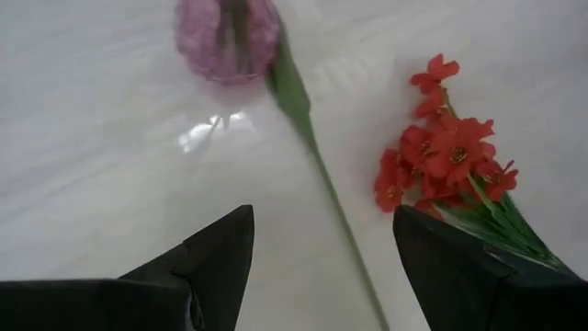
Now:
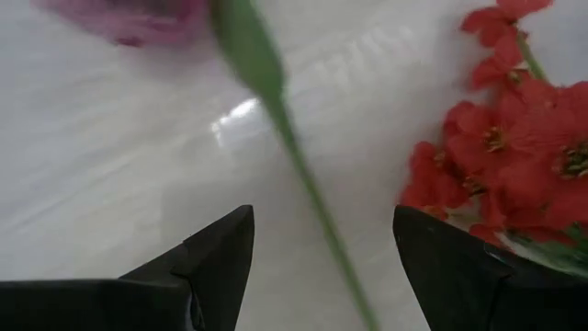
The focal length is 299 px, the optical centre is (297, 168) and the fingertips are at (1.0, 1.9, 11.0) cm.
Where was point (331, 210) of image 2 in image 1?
[335, 190]
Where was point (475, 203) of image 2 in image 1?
[417, 184]
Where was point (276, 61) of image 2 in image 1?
[304, 98]
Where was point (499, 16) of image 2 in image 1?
[430, 78]
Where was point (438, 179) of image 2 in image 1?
[397, 171]
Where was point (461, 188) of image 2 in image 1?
[410, 176]
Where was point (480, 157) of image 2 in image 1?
[420, 158]
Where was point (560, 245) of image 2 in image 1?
[465, 209]
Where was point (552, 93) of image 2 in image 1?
[458, 122]
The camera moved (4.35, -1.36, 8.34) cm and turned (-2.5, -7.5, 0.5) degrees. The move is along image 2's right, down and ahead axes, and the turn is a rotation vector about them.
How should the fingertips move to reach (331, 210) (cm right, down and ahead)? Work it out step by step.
Match in image 1: (335, 190)
Lens distortion: small
With the camera's turn undone = (335, 190) rotated by (2.5, 7.5, -0.5) degrees = (376, 177)
Shift in x = 376 - 331 = 45 px
Pixels from centre = 376 - 297 = 79 px
Depth = (focal length · move right - pixels from centre · move ahead) / shift = (299 · 4.35 - 79 · 8.34) / 45 = (1300.65 - 658.86) / 45 = 641.79 / 45 = 14.3 cm
Right of the camera = (x - centre x) · depth / focal length = (331 - 297) · 14.3 / 299 = 1.6 cm
Down from the camera = (y - centre y) · depth / focal length = (210 - 168) · 14.3 / 299 = 2.0 cm
From the fingertips = (right, down, depth) - fingertips = (1.6, 2.0, 14.3) - (1.0, 1.9, 11.0) = (0.6, 0.1, 3.3) cm
Between the fingers? no
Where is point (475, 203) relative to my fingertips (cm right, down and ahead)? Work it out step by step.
Match in image 1: (417, 184)
Lens distortion: small
With the camera's turn undone = (417, 184) rotated by (2.5, 7.5, -0.5) degrees = (465, 170)
Shift in y = 170 - 203 = -33 px
Pixels from centre = 170 - 168 = 2 px
Depth = (focal length · move down - pixels from centre · move ahead) / shift = (299 · (-1.36) - 2 · 8.34) / (-33) = (-406.64 - 16.68) / (-33) = -423.32 / (-33) = 12.8 cm
Right of the camera = (x - centre x) · depth / focal length = (475 - 297) · 12.8 / 299 = 7.6 cm
Down from the camera = (y - centre y) · depth / focal length = (203 - 168) · 12.8 / 299 = 1.5 cm
From the fingertips = (right, down, depth) - fingertips = (7.6, 1.5, 12.8) - (1.0, 1.9, 11.0) = (6.6, -0.4, 1.8) cm
Between the fingers? no
